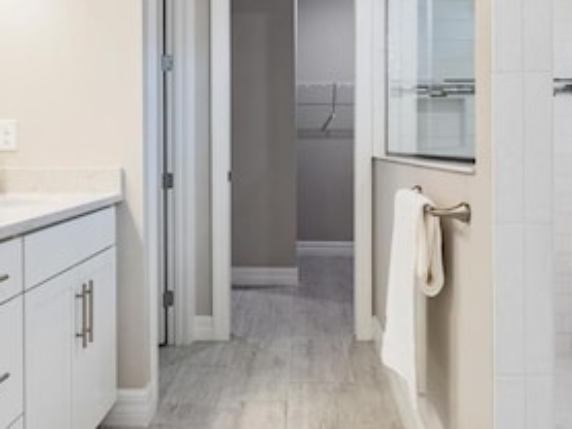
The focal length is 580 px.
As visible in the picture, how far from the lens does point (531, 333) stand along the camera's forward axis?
46.1 inches

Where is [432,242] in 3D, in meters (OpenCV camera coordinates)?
(0.37, 0.07, 1.48)

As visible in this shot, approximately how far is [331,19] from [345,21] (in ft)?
0.48

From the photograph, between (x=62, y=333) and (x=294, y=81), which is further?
(x=294, y=81)

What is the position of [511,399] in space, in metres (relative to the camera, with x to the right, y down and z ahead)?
(0.45, 0.36, 1.18)

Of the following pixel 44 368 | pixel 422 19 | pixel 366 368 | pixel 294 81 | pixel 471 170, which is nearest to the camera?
pixel 471 170

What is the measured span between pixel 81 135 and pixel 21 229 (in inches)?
32.8

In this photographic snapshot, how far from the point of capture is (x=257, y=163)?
4.43 meters

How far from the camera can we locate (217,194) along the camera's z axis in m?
3.12

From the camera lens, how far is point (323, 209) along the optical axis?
5.70m

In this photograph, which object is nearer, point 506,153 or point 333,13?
point 506,153

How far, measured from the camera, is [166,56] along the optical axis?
2.92m

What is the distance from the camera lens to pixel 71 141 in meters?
2.14

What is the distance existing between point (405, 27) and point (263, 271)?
2568 millimetres

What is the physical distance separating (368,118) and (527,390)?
2089 mm

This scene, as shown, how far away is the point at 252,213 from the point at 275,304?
840mm

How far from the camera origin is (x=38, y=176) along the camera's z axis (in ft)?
7.04

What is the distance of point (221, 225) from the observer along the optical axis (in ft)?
10.3

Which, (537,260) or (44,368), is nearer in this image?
(537,260)

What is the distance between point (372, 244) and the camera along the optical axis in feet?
10.3

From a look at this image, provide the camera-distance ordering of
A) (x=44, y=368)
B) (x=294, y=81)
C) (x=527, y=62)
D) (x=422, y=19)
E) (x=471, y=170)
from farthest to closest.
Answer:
(x=294, y=81), (x=422, y=19), (x=44, y=368), (x=471, y=170), (x=527, y=62)

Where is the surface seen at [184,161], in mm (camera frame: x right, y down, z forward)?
(-529, -286, 3003)

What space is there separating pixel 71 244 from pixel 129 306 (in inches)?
21.9
